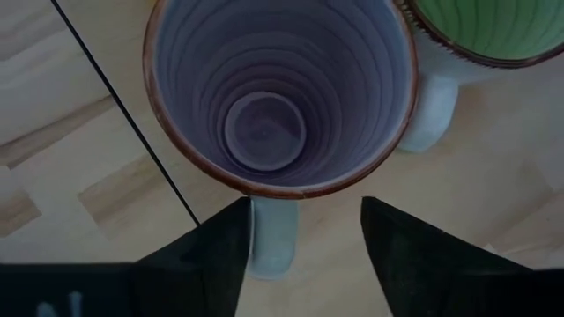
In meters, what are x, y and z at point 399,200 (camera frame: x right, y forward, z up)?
(0.100, 0.247, -0.034)

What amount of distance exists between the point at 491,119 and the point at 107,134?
32.2cm

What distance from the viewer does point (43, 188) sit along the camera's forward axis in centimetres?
21.5

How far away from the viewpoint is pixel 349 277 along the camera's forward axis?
9.69 inches

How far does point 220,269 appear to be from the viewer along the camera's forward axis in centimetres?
7.0

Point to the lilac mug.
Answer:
[274,97]

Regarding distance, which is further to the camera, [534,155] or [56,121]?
[534,155]

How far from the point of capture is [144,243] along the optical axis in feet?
0.740

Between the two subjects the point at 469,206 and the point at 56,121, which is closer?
the point at 56,121

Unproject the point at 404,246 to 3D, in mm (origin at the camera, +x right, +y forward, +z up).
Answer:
(32, 75, -23)

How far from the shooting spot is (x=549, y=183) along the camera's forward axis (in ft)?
0.858

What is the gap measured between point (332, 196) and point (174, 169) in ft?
0.429

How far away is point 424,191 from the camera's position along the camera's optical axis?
249 millimetres

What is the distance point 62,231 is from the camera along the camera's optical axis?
0.716ft

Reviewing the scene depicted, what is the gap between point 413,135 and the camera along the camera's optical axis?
0.208 meters

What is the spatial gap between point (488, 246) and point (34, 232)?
382mm

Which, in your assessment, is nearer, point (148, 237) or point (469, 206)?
point (148, 237)

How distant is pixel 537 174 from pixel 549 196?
0.082ft
